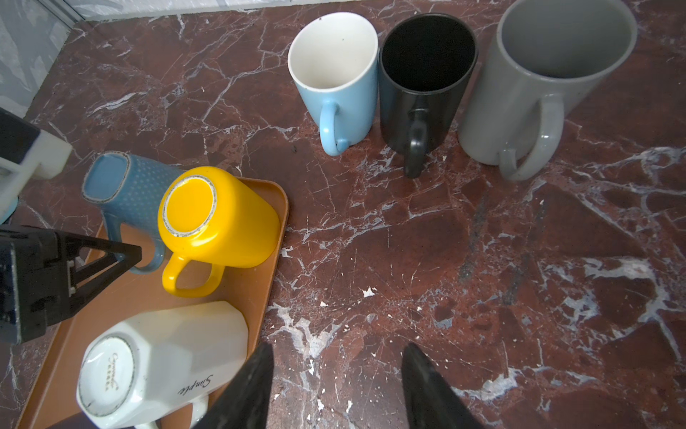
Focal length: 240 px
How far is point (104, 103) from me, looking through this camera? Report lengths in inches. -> 16.9 inches
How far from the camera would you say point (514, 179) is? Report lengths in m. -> 0.204 metres
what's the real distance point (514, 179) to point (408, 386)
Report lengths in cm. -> 19.4 centimetres
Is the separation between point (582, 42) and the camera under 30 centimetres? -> Yep
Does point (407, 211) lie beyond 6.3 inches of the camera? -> Yep
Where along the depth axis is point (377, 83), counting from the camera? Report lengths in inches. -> 9.2 inches
